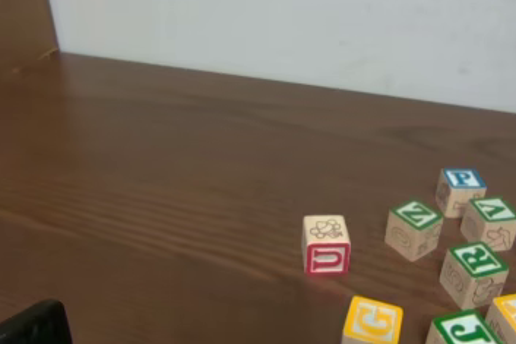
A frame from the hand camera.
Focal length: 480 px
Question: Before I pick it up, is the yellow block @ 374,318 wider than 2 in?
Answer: No.

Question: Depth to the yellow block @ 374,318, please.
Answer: 26.7 cm.

